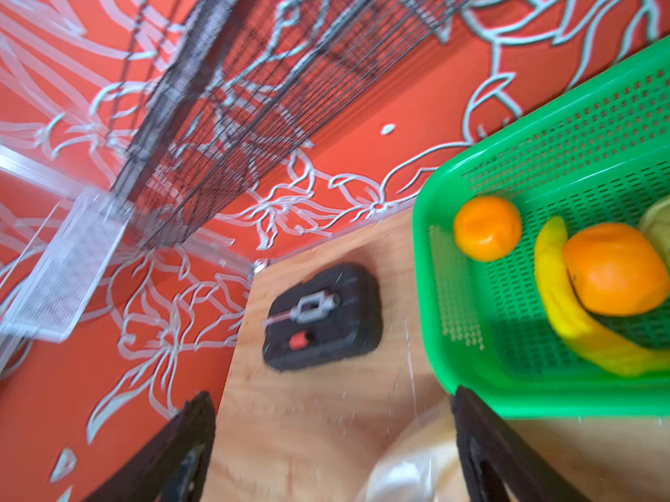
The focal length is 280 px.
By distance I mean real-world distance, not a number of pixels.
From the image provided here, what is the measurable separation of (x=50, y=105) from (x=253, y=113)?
350mm

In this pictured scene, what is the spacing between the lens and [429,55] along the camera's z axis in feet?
1.09

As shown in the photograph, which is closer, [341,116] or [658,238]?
[658,238]

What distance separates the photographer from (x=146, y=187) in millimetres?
594

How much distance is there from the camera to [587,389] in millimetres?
198

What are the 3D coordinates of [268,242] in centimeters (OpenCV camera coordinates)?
(-18.2, -2.2, 77.0)

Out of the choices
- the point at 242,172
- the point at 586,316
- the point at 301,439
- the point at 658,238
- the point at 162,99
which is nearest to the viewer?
the point at 658,238

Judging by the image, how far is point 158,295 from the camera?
0.72 m

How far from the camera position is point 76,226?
0.53 metres

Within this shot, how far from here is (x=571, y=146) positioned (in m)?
0.30

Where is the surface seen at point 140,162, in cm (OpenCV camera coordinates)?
(-34.8, -14.9, 50.2)

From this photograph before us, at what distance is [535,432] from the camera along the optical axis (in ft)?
0.91

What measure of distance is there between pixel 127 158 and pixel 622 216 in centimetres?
69.7

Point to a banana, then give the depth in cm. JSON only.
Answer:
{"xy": [573, 321], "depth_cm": 25.5}

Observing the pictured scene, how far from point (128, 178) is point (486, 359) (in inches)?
25.21

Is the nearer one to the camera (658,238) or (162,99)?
(658,238)

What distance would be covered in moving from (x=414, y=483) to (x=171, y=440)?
0.25 metres

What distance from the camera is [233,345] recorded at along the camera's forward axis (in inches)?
32.63
